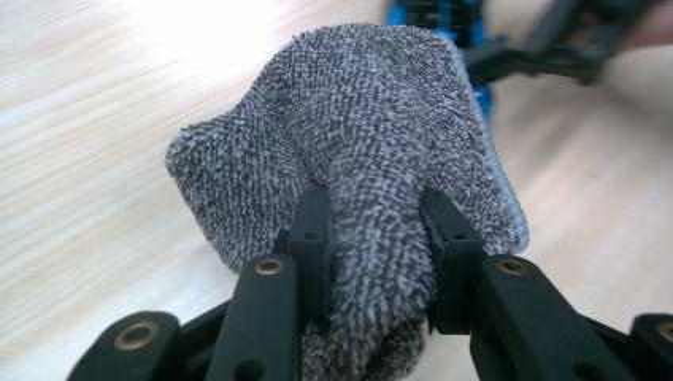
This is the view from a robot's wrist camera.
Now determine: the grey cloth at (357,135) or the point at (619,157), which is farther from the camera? the point at (619,157)
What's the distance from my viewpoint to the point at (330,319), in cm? about 7.2 cm
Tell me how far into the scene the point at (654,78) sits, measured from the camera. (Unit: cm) about 24.6 cm
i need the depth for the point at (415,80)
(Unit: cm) about 9.8 cm
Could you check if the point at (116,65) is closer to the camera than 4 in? nope
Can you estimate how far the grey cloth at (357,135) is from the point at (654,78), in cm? about 28.4 cm
